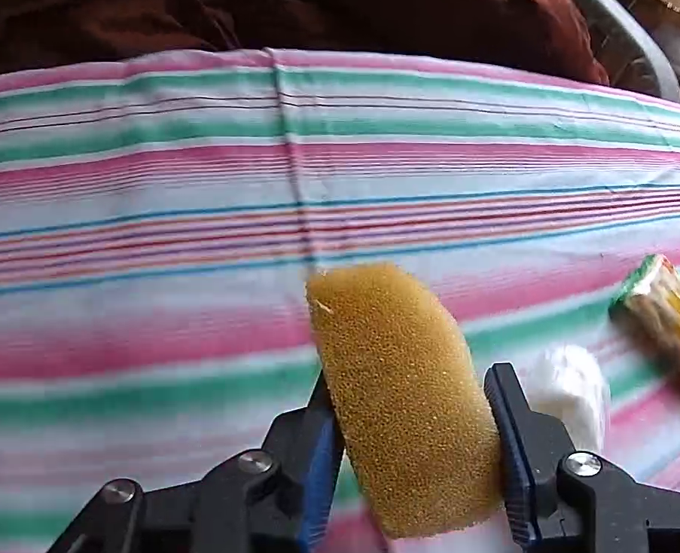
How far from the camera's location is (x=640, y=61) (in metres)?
0.492

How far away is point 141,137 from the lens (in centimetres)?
22.4

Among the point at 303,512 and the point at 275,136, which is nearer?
the point at 303,512

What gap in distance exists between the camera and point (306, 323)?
0.638 ft

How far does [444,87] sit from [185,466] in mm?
277

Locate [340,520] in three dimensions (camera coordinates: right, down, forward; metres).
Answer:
(-0.003, 0.092, 0.158)

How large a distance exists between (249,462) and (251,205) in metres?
0.154

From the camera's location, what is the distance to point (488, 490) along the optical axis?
3.44 inches

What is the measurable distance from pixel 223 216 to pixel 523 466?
0.173m

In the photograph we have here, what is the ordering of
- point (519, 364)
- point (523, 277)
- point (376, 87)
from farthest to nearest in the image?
point (376, 87) → point (523, 277) → point (519, 364)

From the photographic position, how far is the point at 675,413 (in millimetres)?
209

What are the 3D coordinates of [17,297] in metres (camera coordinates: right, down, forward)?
(-0.146, 0.011, 0.171)

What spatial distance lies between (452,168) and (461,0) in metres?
0.229

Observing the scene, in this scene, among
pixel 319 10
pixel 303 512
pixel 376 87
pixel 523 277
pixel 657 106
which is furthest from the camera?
pixel 319 10

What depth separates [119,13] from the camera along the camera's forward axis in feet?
1.225

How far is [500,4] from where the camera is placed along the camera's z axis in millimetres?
351

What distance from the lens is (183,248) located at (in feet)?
0.655

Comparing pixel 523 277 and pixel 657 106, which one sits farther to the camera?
pixel 657 106

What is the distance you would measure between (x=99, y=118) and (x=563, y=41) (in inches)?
14.99

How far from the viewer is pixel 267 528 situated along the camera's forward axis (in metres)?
0.069

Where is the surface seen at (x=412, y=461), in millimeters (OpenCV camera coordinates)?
(14, 38, 90)

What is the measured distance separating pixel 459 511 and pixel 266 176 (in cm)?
18.3
